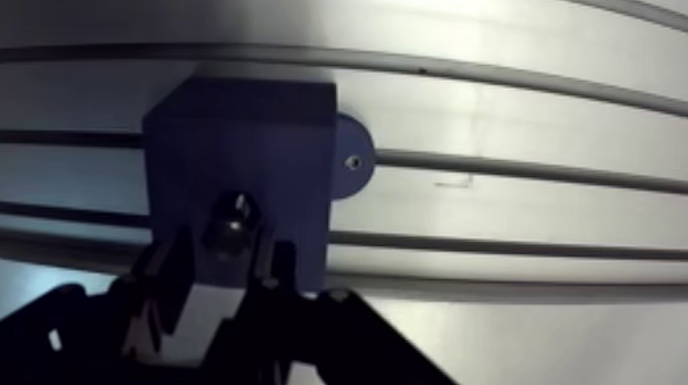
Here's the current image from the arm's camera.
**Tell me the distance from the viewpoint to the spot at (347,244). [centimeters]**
approx. 28.7 centimeters

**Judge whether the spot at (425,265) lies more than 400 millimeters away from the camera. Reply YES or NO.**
NO

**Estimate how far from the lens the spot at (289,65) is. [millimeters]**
approx. 242 millimeters

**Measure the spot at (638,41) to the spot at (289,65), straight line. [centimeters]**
approx. 19.0 centimeters

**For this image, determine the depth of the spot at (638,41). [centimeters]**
approx. 23.5 centimeters

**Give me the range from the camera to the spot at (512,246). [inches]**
approx. 11.4 inches

